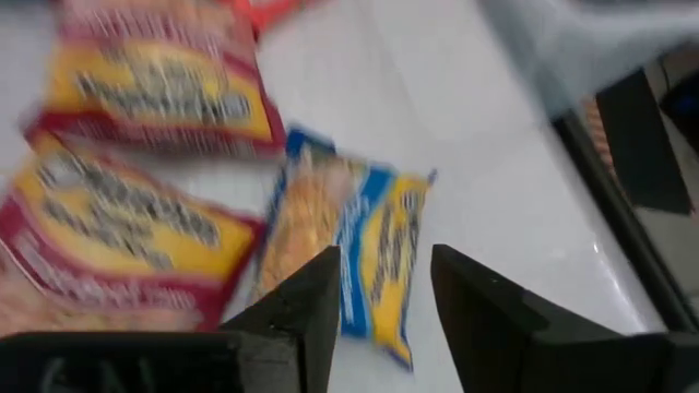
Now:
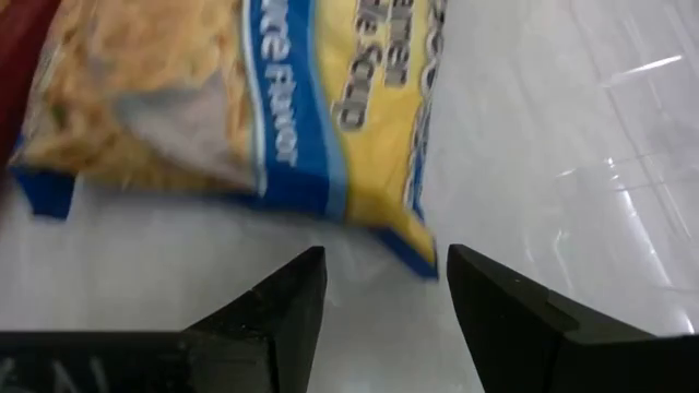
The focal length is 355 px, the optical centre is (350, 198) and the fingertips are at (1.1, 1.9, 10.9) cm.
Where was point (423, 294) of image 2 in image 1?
[405, 380]
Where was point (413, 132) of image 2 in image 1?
[401, 302]
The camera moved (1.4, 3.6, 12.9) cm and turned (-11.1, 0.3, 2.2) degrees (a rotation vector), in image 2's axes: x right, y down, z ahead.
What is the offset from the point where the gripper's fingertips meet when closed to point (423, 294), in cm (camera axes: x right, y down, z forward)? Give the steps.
Same point in image 1: (405, 380)
Lens distortion: small
Corrected for the turn = (405, 380) rotated by (11.1, -0.3, -2.2) degrees = (404, 298)
Parallax in x = 404 - 423 = -19 px
Pixels from centre = 404 - 350 = 54 px
Depth = (focal length * move right - pixels from centre * move ahead) / parallax = (355 * 1.4 - 54 * 12.9) / (-19) = (497 - 696.6) / (-19) = -199.6 / (-19) = 10.5 cm
Right of the camera = (x - centre x) * depth / focal length = (423 - 350) * 10.5 / 355 = 2.2 cm
Down from the camera = (y - centre y) * depth / focal length = (294 - 198) * 10.5 / 355 = 2.8 cm
From the fingertips = (right, down, depth) - fingertips = (2.2, 2.8, 10.5) - (1.1, 1.9, 10.9) = (1.1, 0.9, -0.4) cm
Between the fingers? yes
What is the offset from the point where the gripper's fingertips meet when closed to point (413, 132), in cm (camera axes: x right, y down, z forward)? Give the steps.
Same point in image 1: (401, 302)
Lens distortion: small
Corrected for the turn = (401, 302) rotated by (11.1, -0.3, -2.2) degrees = (400, 229)
Parallax in y = 229 - 132 = 97 px
Pixels from centre = 229 - 198 = 31 px
Depth = (focal length * move down - pixels from centre * move ahead) / parallax = (355 * 3.6 - 31 * 12.9) / 97 = (1278 - 399.9) / 97 = 878.1 / 97 = 9.1 cm
Right of the camera = (x - centre x) * depth / focal length = (413 - 350) * 9.1 / 355 = 1.6 cm
Down from the camera = (y - centre y) * depth / focal length = (132 - 198) * 9.1 / 355 = -1.7 cm
From the fingertips = (right, down, depth) - fingertips = (1.6, -1.7, 9.1) - (1.1, 1.9, 10.9) = (0.5, -3.6, -1.8) cm
Between the fingers? no
